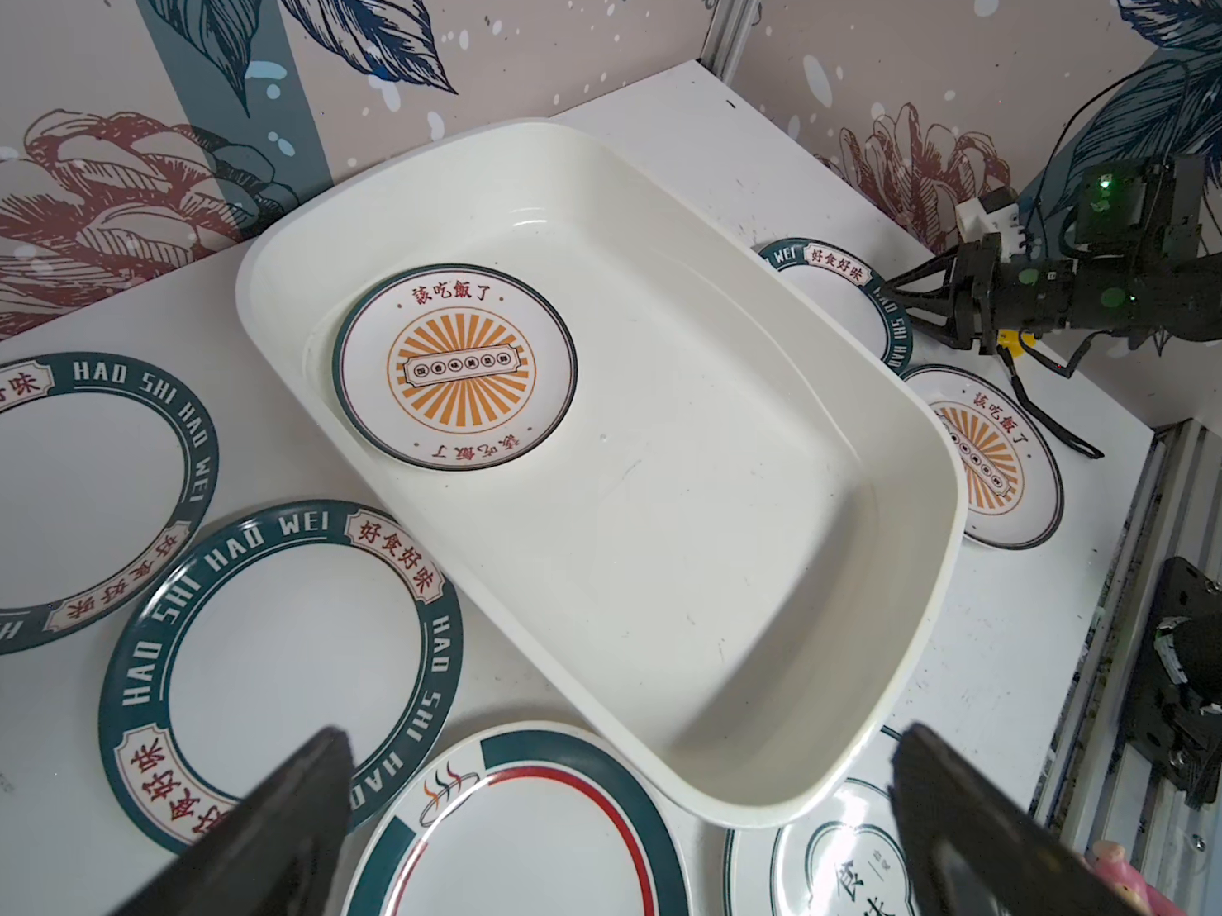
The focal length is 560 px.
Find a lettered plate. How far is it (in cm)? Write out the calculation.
Location: (522, 841)
Edge pixels: (376, 830), (668, 830)
Size in pixels = 668 - 376 = 292 px
Physical size ≈ 15.8 cm
Distance = focal length · physical size / size in pixels = 560 · 15.8 / 292 = 30.3 cm
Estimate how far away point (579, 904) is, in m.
0.302
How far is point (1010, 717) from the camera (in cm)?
41.8
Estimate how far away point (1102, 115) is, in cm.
55.4
